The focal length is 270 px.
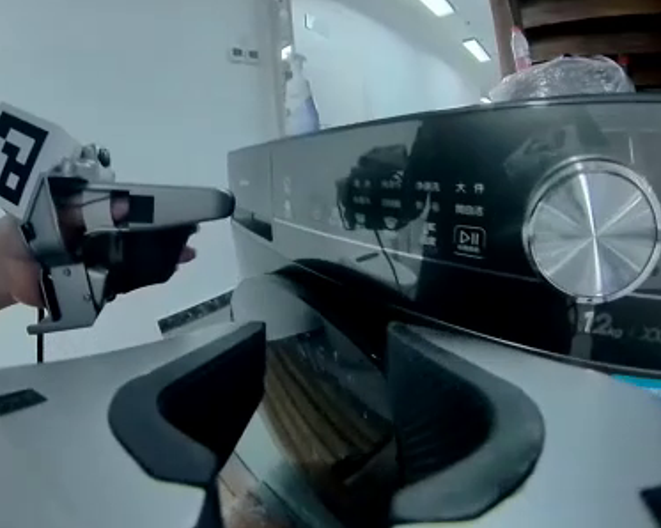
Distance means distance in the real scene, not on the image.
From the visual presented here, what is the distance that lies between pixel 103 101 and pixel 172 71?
1.263ft

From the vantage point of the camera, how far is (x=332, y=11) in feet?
4.760

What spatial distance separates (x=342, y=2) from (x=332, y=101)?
3.308 ft

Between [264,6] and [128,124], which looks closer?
[128,124]

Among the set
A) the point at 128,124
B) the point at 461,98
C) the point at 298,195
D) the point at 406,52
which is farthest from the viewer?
the point at 461,98

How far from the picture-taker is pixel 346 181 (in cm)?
19.7

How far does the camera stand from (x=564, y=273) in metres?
0.101

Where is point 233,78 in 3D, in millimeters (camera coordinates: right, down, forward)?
(-573, -1037, 1233)

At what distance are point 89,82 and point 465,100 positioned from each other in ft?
16.718

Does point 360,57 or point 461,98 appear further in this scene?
point 461,98

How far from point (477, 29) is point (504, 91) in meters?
3.343

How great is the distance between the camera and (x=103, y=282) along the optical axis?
0.155 m

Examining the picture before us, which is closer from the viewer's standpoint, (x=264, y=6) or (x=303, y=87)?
(x=303, y=87)

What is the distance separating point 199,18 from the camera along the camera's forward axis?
96.3cm

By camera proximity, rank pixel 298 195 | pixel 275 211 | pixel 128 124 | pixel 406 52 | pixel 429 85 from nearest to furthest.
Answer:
pixel 298 195 < pixel 275 211 < pixel 128 124 < pixel 406 52 < pixel 429 85

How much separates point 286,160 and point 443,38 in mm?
4188

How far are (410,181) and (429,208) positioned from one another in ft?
0.068

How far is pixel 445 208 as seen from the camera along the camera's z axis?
147 millimetres

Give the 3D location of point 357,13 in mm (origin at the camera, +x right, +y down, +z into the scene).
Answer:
(253, -2145, 1664)

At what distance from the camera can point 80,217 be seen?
0.134 meters

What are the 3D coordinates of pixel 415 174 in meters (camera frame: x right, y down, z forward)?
(0.053, -0.053, 0.153)

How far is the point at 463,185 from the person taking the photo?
5.29 inches

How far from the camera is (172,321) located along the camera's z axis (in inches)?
53.86
